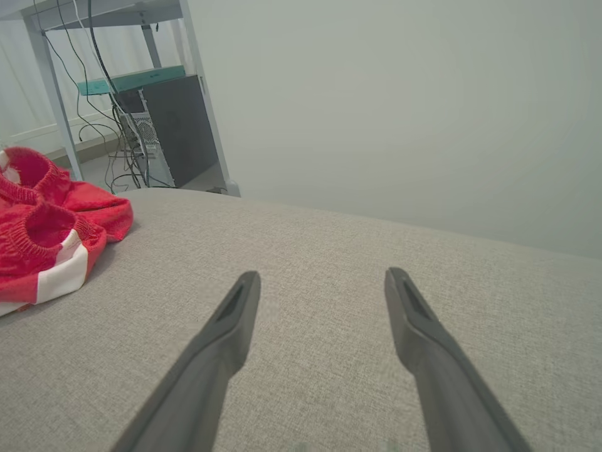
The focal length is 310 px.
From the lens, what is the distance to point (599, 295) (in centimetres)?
23.2

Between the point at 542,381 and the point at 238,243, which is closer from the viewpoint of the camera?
the point at 542,381

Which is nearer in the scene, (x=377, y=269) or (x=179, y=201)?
(x=377, y=269)

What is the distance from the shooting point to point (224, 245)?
33.9 centimetres

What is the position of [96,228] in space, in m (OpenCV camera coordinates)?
(-0.214, 0.003, 0.332)

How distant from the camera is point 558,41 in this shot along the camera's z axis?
383 mm

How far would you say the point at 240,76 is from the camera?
2.145 feet

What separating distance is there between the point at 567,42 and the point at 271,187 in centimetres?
60.1

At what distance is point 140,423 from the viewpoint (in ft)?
0.19

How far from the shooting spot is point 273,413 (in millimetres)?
176

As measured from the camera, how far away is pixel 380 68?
51.3 centimetres

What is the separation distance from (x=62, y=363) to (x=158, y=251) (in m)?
0.14

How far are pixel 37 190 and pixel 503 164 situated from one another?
2.076ft

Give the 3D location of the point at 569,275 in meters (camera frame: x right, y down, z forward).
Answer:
(0.237, 0.044, 0.257)

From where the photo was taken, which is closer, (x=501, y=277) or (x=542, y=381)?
(x=542, y=381)

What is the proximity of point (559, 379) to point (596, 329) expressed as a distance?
0.06 meters

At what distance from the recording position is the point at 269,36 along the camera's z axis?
575 mm

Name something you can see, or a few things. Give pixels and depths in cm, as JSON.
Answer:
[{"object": "garment", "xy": [11, 250], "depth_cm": 27.8}]
